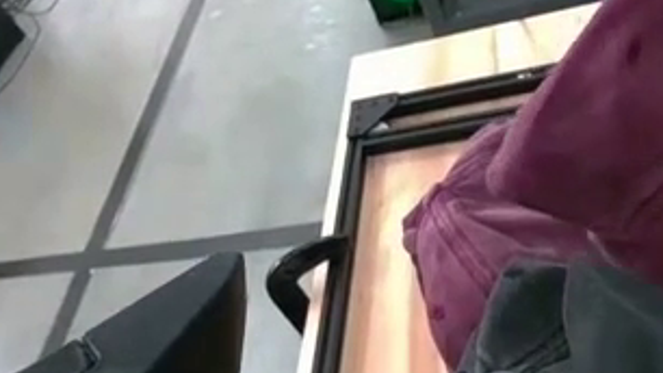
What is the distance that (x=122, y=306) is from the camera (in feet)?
6.643

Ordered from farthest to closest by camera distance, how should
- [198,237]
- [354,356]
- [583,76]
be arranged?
[198,237]
[354,356]
[583,76]

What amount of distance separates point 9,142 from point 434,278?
2.879m

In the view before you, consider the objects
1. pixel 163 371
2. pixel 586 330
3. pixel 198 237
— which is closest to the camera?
pixel 163 371

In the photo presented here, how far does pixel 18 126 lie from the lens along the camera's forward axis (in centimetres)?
294.9

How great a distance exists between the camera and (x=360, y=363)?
64.5 centimetres

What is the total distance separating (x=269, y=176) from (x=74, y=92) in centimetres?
125.6

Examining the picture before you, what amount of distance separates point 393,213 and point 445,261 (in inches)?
14.42

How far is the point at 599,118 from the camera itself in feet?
0.797

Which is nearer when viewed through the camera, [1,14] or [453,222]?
[453,222]

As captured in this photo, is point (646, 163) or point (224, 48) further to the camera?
point (224, 48)

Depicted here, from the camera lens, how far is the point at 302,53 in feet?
8.170

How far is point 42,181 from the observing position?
261.5cm

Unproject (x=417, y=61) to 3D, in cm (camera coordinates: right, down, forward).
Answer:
(10.7, -15.6, 87.5)

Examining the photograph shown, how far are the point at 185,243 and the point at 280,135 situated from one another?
455mm

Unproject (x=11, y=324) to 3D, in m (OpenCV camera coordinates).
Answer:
(-0.975, 0.420, 2.162)

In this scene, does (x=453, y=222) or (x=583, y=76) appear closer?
(x=583, y=76)

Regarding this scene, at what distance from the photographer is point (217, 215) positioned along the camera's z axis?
2115 mm

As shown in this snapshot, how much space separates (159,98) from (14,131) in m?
0.725

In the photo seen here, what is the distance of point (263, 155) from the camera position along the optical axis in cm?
220.8

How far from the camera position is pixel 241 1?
2.891 m

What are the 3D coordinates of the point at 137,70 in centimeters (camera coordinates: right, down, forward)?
(-78.9, -47.4, 287.3)

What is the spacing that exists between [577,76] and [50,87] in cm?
312.0
